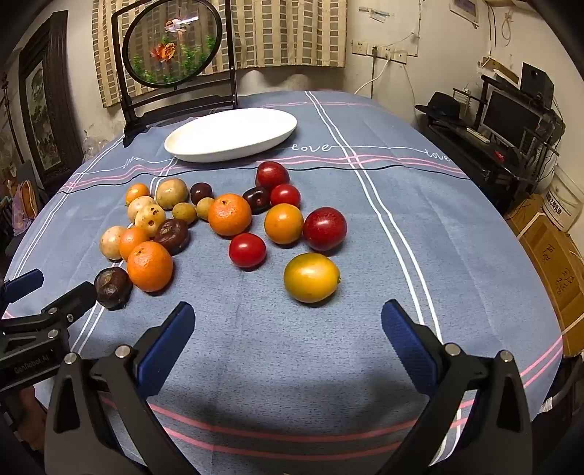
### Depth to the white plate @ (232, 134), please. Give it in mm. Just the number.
414

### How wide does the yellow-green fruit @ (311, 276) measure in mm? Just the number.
38

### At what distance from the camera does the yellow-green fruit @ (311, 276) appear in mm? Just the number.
155

